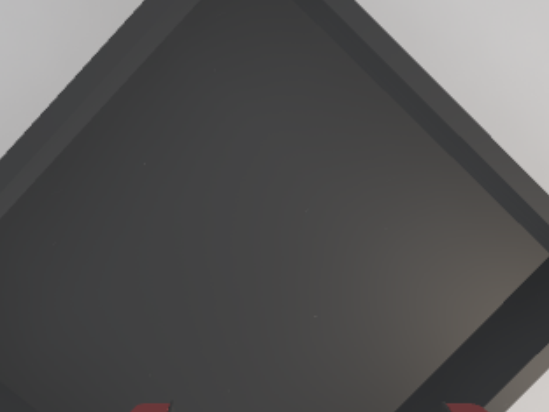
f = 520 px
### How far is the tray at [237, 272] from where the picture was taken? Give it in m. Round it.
~0.18 metres.

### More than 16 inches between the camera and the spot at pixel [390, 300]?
No.

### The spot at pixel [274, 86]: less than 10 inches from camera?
Yes.

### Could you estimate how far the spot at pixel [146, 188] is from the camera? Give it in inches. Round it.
~7 inches.

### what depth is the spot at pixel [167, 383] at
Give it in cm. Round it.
~19 centimetres.

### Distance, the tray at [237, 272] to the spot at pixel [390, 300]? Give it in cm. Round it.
~5 centimetres.

